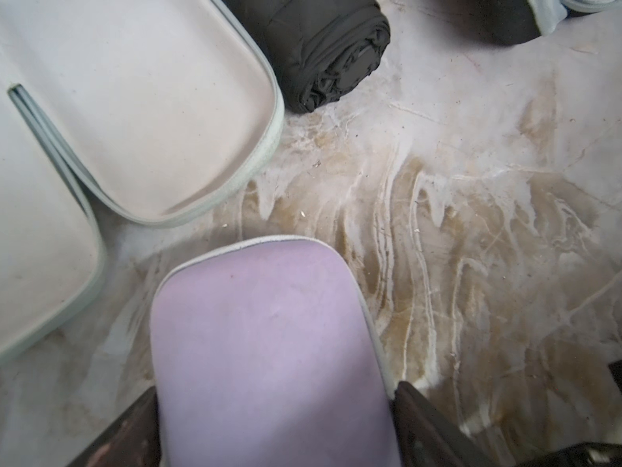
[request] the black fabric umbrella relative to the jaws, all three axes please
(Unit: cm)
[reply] Right: 1.7 cm, up: 11.1 cm and forward: 7.8 cm
